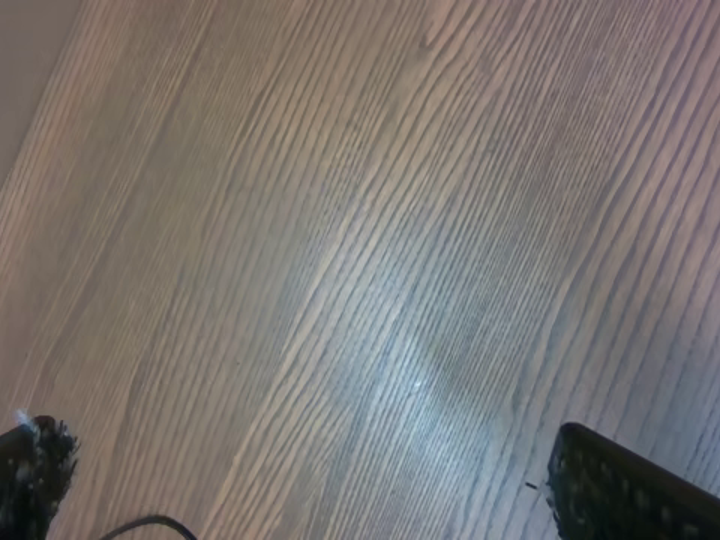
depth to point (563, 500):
9.7 centimeters
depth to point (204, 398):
40.4 centimeters
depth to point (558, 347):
34.3 centimeters
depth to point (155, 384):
41.7 centimeters
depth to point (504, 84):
37.6 centimeters
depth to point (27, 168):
49.0 centimeters
